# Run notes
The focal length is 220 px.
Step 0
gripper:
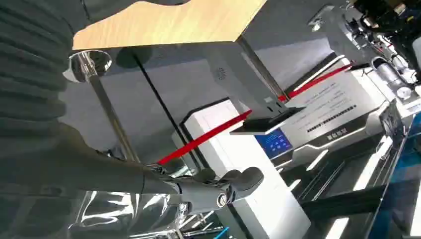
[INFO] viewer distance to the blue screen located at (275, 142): 8.3 metres
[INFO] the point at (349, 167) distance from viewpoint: 5.9 metres
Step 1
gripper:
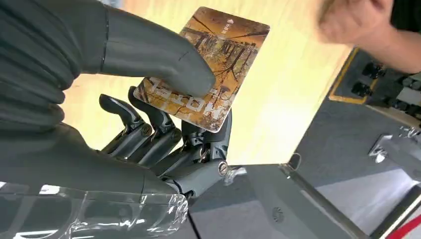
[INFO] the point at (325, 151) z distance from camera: 2.2 metres
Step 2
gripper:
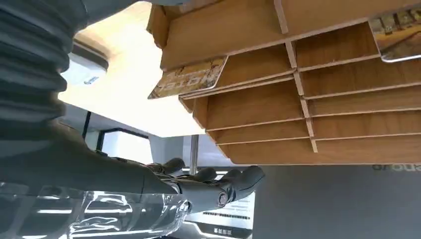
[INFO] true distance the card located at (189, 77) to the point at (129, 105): 0.4 metres
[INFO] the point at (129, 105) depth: 0.5 metres
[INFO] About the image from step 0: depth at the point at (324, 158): 7.3 metres
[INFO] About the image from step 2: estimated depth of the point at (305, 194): 0.3 metres
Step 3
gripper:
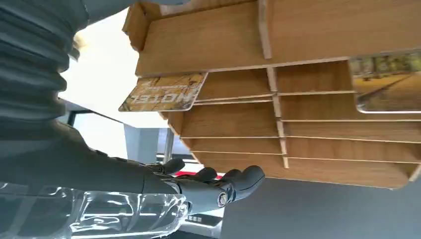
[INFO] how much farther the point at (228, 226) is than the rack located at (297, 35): 0.2 metres
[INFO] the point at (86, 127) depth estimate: 3.3 metres
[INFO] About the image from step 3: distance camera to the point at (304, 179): 0.2 metres
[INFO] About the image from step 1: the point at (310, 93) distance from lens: 0.4 metres
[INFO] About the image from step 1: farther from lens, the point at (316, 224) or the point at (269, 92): the point at (316, 224)
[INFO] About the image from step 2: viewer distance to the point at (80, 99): 0.5 metres
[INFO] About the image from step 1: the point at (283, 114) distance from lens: 0.4 metres
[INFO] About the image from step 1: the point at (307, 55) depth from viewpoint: 0.4 metres
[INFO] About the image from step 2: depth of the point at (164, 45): 0.2 metres
